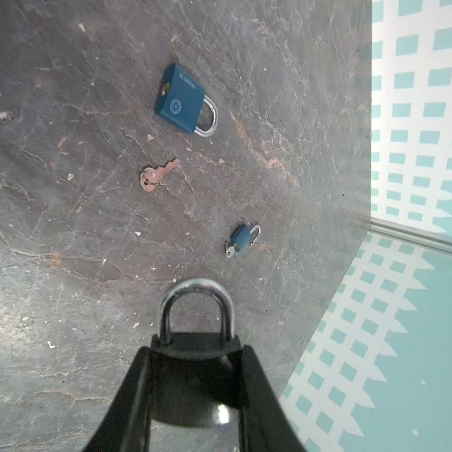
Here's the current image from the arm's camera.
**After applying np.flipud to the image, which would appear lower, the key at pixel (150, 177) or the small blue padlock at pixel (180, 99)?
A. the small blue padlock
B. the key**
A

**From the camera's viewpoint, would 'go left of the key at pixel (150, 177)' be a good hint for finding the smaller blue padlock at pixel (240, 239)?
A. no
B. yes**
A

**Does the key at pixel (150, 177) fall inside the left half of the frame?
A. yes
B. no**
A

